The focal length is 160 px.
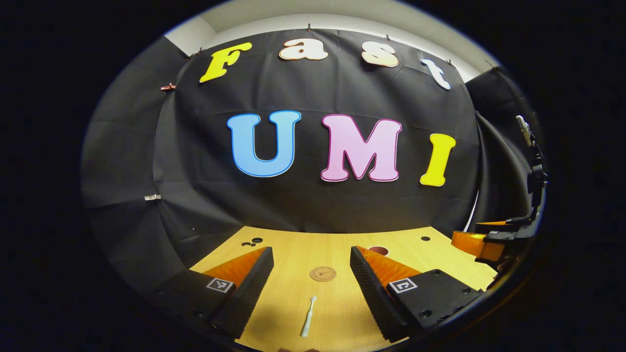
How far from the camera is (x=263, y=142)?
620 mm

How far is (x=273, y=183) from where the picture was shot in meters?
0.672

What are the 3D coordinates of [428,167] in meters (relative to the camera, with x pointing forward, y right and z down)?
(0.626, 0.571, -0.069)

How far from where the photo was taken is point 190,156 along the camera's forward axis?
0.613 metres

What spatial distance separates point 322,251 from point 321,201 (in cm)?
25.2

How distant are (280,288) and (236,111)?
80.2 cm

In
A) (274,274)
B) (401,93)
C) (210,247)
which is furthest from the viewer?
(210,247)

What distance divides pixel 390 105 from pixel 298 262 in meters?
0.836

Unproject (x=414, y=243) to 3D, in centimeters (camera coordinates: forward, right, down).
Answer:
(57.2, 48.0, 34.2)

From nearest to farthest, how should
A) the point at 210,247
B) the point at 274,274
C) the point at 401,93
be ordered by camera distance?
the point at 274,274 < the point at 401,93 < the point at 210,247

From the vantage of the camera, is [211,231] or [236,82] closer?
[236,82]

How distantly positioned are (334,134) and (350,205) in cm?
36.6

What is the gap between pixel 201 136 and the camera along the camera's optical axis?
60.2 cm

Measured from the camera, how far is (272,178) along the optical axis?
66.6cm

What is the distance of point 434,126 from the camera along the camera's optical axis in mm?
560

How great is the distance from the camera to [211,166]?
2.108 ft

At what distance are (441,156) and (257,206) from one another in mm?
975

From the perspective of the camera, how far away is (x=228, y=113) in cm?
58.9

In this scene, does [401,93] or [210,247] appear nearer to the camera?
[401,93]

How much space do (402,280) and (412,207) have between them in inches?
30.42

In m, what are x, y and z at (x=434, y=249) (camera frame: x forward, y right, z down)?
(0.480, 0.544, 0.358)

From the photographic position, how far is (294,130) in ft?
2.011

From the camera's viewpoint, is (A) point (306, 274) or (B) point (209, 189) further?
(B) point (209, 189)
